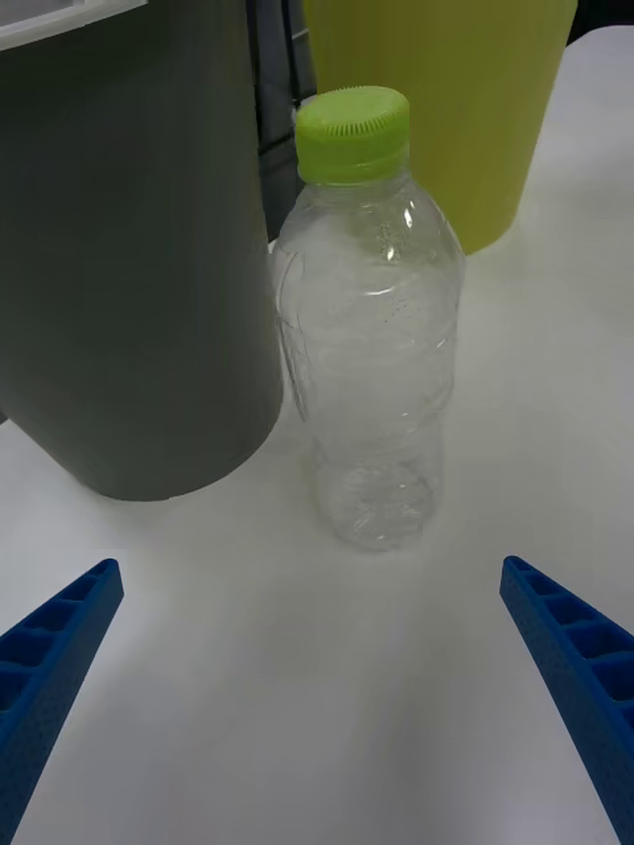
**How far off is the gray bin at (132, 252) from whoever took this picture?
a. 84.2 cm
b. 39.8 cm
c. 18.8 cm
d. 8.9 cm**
c.

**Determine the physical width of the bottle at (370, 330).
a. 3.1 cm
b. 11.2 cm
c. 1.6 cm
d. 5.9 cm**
d.

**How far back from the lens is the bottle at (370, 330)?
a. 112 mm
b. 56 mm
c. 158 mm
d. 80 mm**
c.

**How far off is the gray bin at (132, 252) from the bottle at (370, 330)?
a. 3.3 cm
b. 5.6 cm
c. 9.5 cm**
c.

